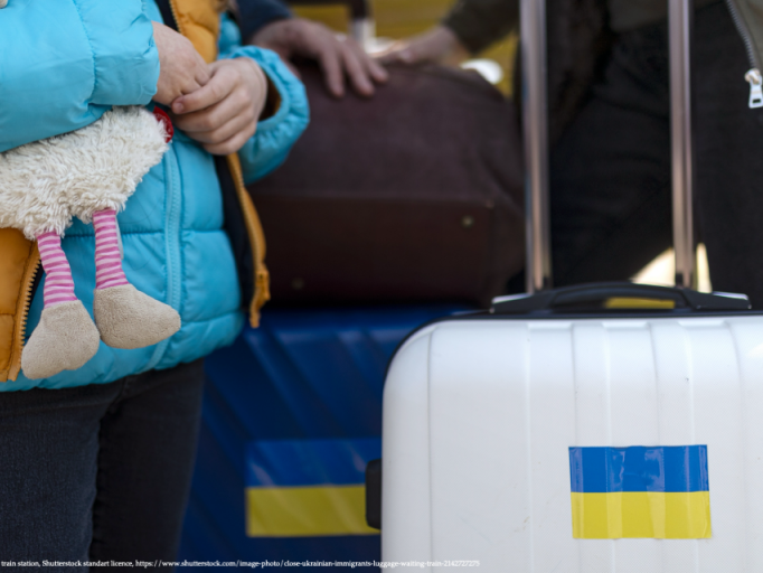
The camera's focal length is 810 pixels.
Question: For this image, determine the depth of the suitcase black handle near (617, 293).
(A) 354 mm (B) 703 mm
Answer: B

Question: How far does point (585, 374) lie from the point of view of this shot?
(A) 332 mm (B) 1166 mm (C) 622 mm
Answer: C

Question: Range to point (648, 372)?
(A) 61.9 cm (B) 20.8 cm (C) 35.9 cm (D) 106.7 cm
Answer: A

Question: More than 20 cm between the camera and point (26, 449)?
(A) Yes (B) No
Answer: A

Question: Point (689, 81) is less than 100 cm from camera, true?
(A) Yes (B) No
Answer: A

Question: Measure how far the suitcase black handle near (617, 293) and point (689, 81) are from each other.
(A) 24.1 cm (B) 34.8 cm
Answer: A

